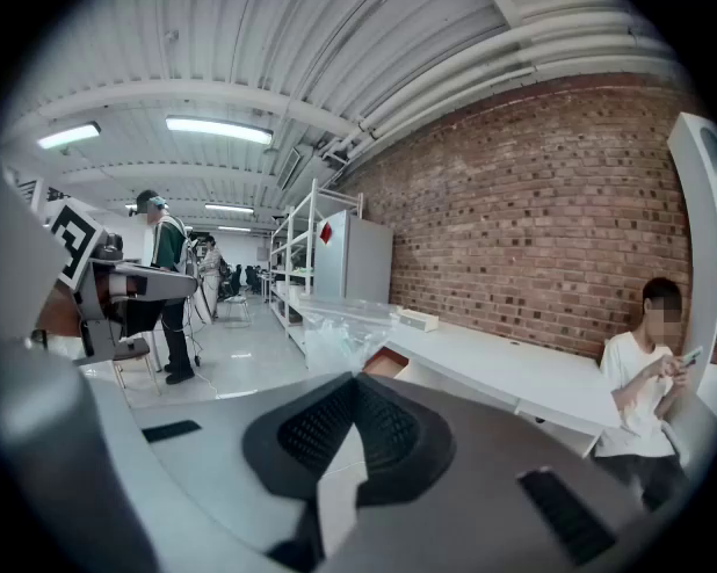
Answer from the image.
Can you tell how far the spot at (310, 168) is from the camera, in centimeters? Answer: 226.8 cm
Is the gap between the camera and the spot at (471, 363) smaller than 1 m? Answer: yes
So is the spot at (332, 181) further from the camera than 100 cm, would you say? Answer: yes
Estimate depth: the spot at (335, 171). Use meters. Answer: 2.334 m
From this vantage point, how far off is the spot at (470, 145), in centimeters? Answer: 99.4 cm
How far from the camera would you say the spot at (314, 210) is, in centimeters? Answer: 166.2 cm
